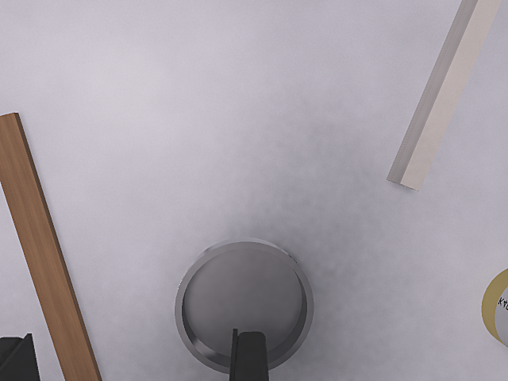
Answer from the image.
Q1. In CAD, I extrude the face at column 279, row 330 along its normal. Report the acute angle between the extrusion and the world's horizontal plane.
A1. 90 degrees.

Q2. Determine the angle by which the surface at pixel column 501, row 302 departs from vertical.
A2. 1 degree.

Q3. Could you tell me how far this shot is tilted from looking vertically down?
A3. 9 degrees.

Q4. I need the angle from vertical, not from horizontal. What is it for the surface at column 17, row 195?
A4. 90 degrees.

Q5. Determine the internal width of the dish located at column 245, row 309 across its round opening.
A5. 0.075 m.

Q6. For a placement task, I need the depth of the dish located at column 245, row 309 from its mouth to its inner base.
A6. 0.013 m.

